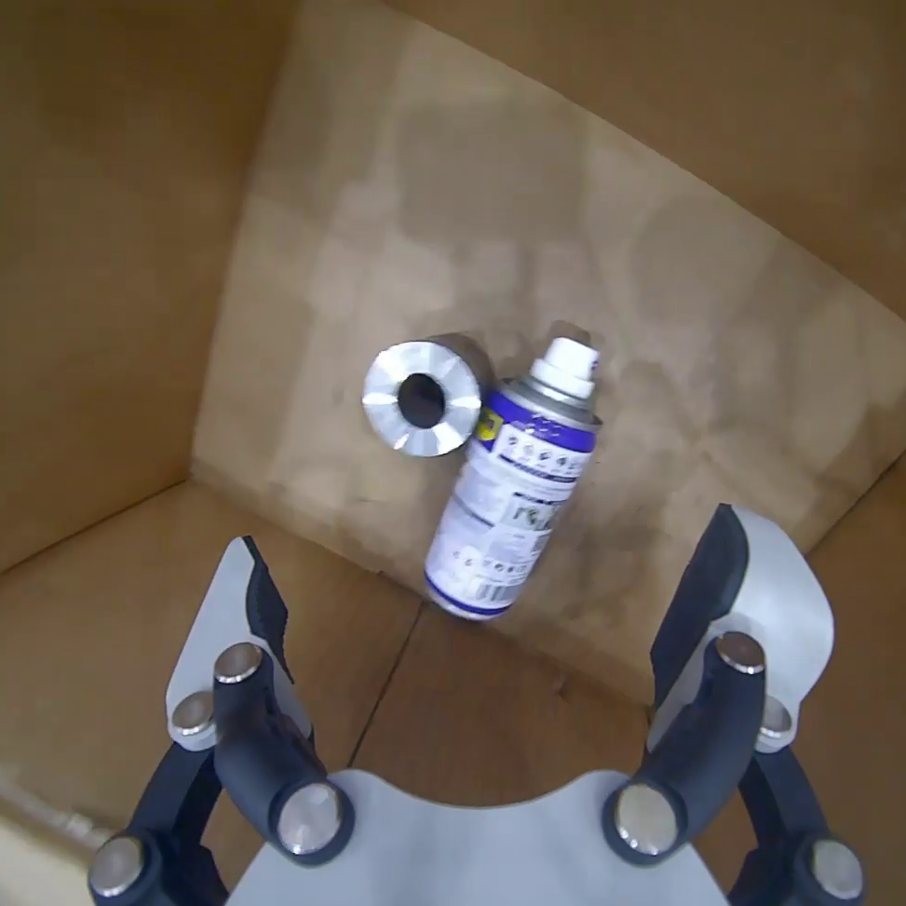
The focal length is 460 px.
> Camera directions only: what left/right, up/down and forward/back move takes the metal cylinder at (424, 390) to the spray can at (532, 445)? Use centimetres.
Right: 4.1 centimeters, down: 2.2 centimeters, back: 0.7 centimeters.
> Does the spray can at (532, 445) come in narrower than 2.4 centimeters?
No.
